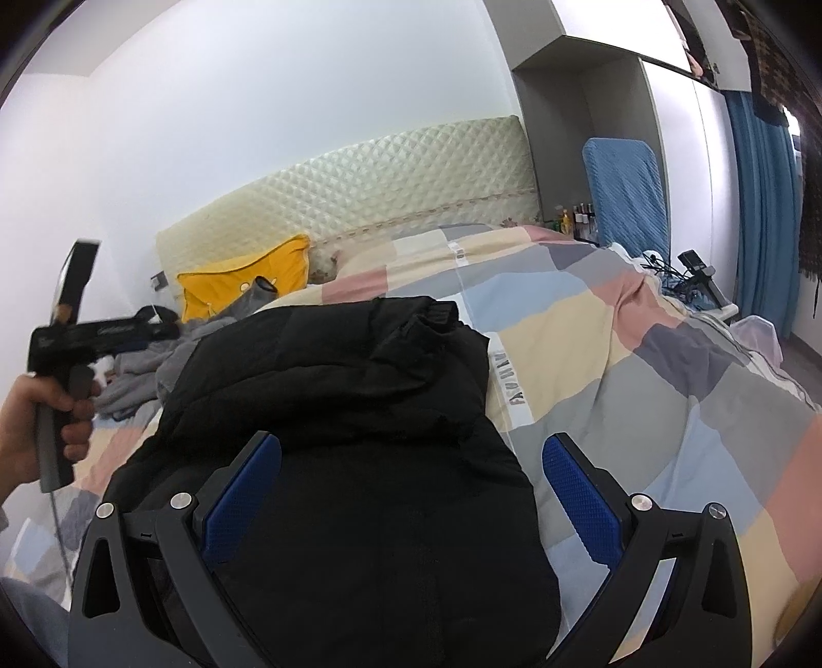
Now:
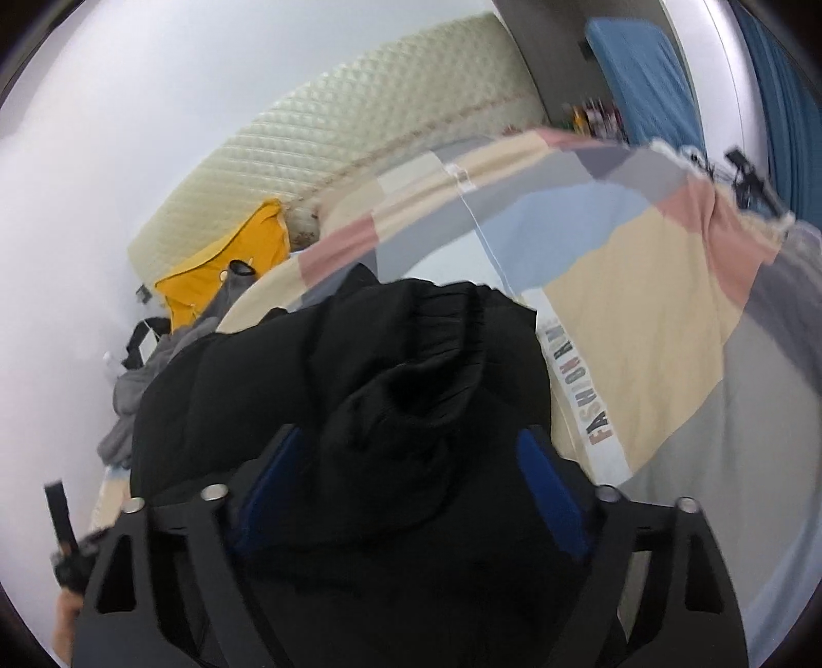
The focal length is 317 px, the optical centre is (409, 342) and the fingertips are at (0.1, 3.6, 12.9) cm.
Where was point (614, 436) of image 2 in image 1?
[525, 403]
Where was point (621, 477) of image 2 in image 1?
[528, 422]
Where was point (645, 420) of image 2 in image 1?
[545, 397]
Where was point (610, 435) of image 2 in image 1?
[523, 403]
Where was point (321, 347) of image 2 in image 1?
[379, 316]
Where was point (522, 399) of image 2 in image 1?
[469, 366]
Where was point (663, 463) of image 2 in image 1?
[552, 415]
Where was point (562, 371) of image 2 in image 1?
[500, 373]
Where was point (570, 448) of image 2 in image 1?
[498, 407]
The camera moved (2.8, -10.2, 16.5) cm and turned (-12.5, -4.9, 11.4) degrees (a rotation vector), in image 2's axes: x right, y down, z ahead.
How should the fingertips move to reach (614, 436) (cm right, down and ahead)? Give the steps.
Same point in image 1: (525, 403)
Lens distortion: too large to triangulate
Depth by eye ≈ 18.3 cm
Right of the camera ≈ 14.6 cm
Down from the camera ≈ 6.7 cm
Offset = (right, down, depth) − fingertips = (14.6, 6.7, 18.3) − (0.1, 3.6, 12.9) = (14.5, 3.1, 5.4) cm
If I closed now, would that point be between the fingertips? no
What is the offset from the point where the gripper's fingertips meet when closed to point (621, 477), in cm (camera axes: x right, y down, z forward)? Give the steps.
Same point in image 1: (528, 422)
Lens distortion: too large to triangulate
Depth by eye ≈ 16.1 cm
Right of the camera ≈ 14.1 cm
Down from the camera ≈ 8.9 cm
Offset = (right, down, depth) − fingertips = (14.1, 8.9, 16.1) − (0.1, 3.6, 12.9) = (14.0, 5.3, 3.2) cm
If I closed now, would that point be between the fingertips? no
